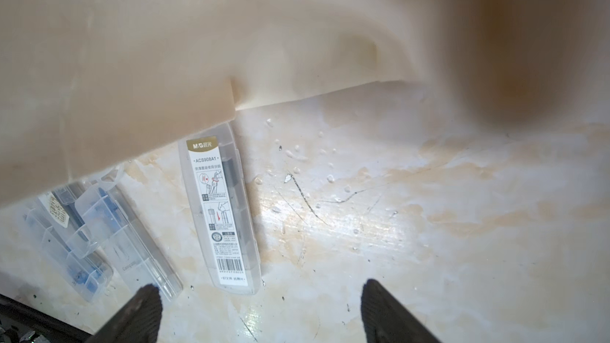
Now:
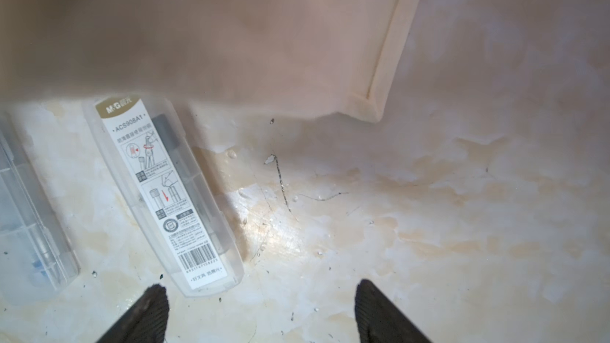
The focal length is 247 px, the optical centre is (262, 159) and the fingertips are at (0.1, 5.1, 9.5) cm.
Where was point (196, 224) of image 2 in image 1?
[235, 243]
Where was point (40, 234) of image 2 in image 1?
[152, 264]
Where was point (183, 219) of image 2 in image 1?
[226, 236]
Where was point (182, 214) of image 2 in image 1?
[226, 233]
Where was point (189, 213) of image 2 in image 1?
[231, 234]
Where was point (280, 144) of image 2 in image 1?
[292, 164]
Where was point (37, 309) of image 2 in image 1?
[165, 316]
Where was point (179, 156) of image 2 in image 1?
[234, 193]
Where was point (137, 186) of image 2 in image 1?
[201, 204]
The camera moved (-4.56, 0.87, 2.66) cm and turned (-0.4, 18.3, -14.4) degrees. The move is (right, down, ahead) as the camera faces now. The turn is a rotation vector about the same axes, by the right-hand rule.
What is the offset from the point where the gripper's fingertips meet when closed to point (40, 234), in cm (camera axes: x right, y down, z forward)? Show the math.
Same point in image 1: (152, 264)
Lens distortion: small, but non-square pixels can throw off triangulation
Estimated depth ≈ 15.6 cm
Right of the camera ≈ -14.1 cm
Down from the camera ≈ 4.4 cm
From the fingertips = (right, down, depth) − fingertips = (-14.1, 4.4, 15.6) − (0.1, 5.1, 9.5) = (-14.2, -0.7, 6.1) cm
If I closed now, would that point be between the fingertips? no
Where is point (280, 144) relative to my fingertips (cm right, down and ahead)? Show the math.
Same point in image 1: (292, 164)
Lens distortion: small
Without the rotation = (292, 164) rotated by (0.4, -18.3, 14.4) degrees = (211, 160)
Shift in x = 211 − 280 = -69 px
Pixels from centre = 211 − 262 = -51 px
Depth = (focal length × move right − pixels from centre × move ahead) / shift = (247 × (-4.56) − (-51) × 2.66) / (-69) = (-1126.32 − (-135.66)) / (-69) = -990.66 / (-69) = 14.4 cm
Right of the camera = (x − centre x) × depth / focal length = (280 − 262) × 14.4 / 247 = 1.0 cm
Down from the camera = (y − centre y) × depth / focal length = (144 − 159) × 14.4 / 247 = -0.9 cm
From the fingertips = (right, down, depth) − fingertips = (1.0, -0.9, 14.4) − (0.1, 5.1, 9.5) = (0.9, -6.0, 4.9) cm
If I closed now, would that point be between the fingertips? no
